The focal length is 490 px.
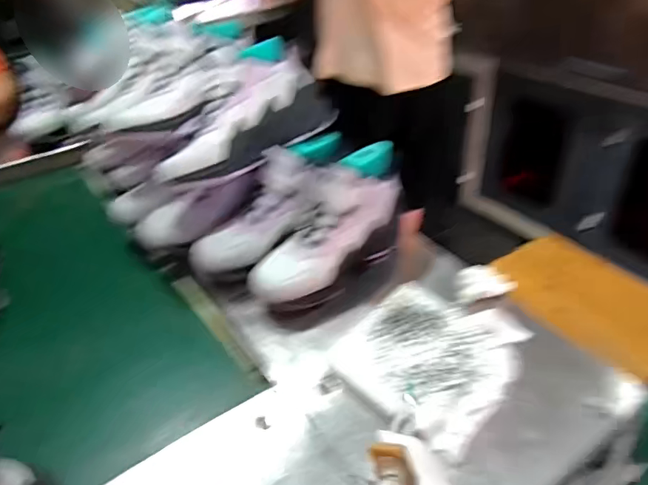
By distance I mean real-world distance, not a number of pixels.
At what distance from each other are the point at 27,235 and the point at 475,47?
162.8 centimetres

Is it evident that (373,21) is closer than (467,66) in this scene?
Yes

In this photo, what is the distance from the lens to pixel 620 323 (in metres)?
0.88

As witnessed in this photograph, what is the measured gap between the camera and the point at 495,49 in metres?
1.78

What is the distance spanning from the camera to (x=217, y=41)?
2.106 feet

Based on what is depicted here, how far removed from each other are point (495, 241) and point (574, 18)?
33.28 inches

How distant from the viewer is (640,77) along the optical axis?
1506 millimetres

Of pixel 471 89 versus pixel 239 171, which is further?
pixel 471 89

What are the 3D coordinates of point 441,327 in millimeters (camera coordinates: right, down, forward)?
(130, 93, 542)

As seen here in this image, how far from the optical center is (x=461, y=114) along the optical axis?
6.360ft

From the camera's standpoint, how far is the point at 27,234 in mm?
743

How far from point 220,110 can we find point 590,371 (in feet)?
1.76

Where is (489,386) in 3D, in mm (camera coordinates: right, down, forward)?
(162, 141, 483)

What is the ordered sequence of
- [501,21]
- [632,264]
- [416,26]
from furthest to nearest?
[501,21], [632,264], [416,26]

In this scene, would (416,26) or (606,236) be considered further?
(606,236)

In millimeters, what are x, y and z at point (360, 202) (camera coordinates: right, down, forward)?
(45, -50, 605)

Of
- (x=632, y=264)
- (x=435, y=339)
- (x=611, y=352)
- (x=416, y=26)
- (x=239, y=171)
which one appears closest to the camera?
(x=435, y=339)

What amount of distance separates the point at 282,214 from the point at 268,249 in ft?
0.16

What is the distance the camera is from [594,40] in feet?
5.15

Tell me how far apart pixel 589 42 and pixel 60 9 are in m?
1.55

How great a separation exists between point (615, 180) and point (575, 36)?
1.657ft

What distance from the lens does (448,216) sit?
208.6 cm

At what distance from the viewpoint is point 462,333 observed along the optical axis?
52.9 cm
